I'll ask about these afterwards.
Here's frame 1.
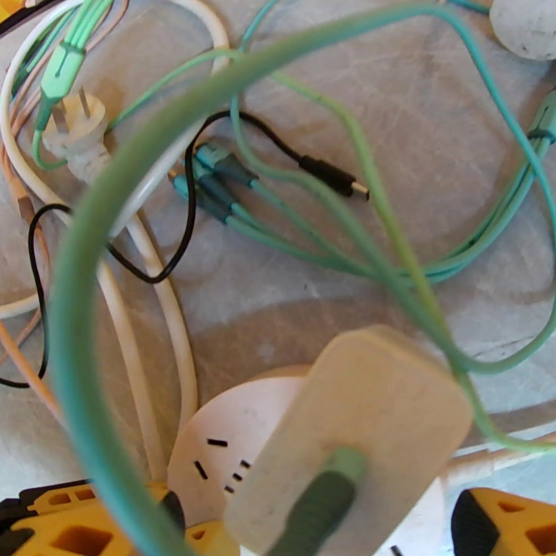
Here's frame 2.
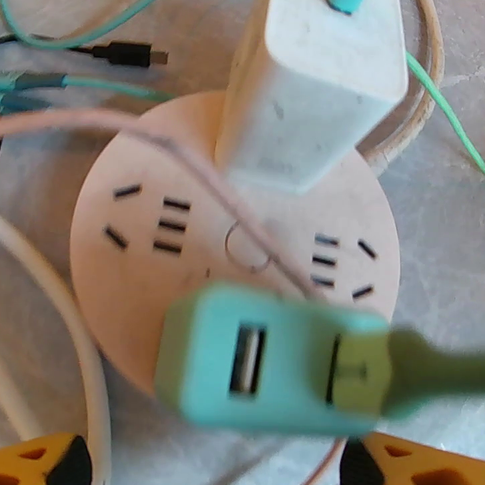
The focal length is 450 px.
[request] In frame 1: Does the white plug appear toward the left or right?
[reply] left
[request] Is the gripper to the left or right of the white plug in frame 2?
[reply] left
